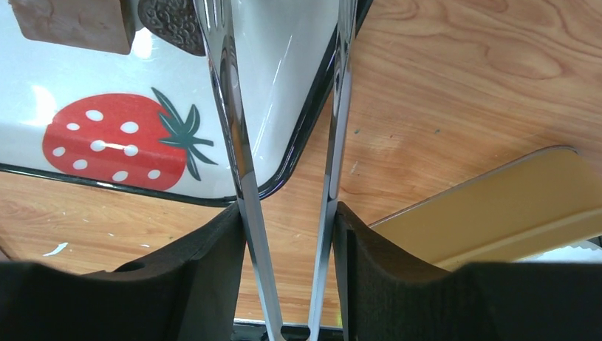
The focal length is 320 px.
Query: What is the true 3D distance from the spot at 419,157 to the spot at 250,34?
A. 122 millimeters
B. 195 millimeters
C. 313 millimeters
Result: A
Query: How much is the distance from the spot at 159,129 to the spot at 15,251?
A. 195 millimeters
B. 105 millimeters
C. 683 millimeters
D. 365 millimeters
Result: A
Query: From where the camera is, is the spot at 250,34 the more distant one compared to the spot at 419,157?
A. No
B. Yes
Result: A
